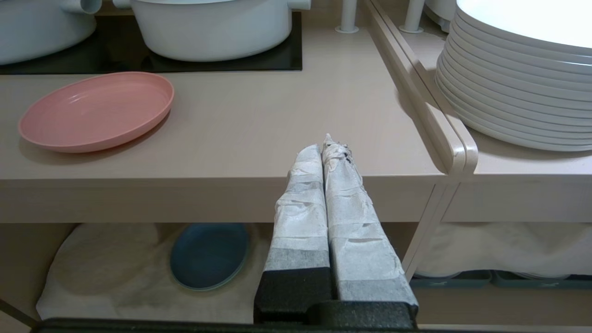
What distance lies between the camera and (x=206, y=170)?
1.129 ft

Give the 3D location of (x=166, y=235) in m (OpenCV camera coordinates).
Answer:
(-0.349, 0.179, 0.781)

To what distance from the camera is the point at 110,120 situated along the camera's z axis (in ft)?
1.32

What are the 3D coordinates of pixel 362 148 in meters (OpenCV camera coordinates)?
(0.077, -0.023, 0.360)

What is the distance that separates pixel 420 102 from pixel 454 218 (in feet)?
0.53

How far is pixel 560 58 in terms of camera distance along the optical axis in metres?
0.28

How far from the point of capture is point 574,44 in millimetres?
273

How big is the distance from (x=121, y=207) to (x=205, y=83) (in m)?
0.23

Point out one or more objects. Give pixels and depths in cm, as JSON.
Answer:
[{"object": "raised side ledge", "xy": [444, 133], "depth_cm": 33.4}, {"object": "blue plate", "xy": [208, 254], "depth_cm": 73.5}]

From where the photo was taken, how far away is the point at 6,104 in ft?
1.49

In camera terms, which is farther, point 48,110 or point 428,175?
point 48,110

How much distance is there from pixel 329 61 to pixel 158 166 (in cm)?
33.7

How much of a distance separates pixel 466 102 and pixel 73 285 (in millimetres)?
920

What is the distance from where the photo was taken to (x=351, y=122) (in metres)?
0.40

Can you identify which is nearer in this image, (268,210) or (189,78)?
(268,210)

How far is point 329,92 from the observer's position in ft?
1.48

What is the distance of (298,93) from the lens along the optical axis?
1.481 feet

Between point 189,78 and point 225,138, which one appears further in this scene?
point 189,78
